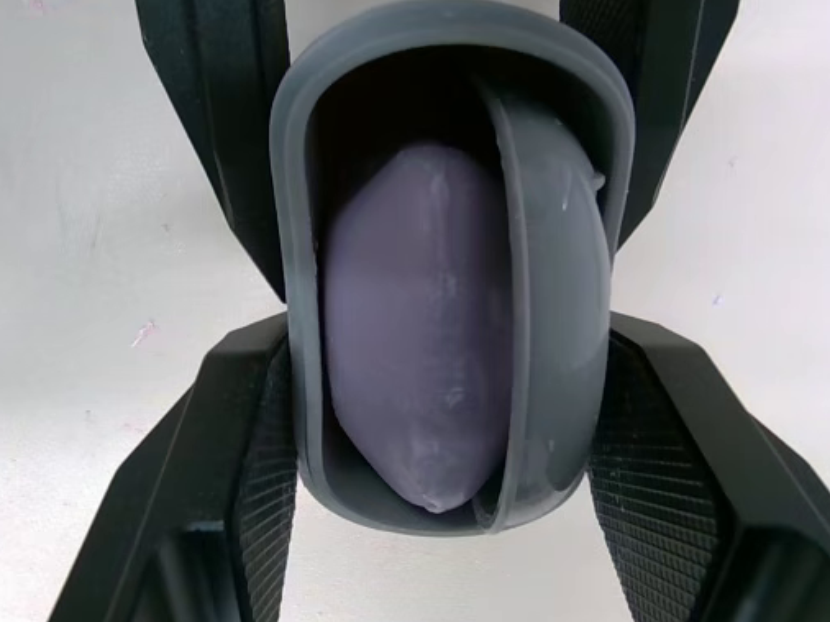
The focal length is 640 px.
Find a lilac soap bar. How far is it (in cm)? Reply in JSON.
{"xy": [415, 278], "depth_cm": 6.7}
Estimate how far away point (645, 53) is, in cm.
7.3
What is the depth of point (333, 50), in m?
0.069
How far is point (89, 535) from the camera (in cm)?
6.2
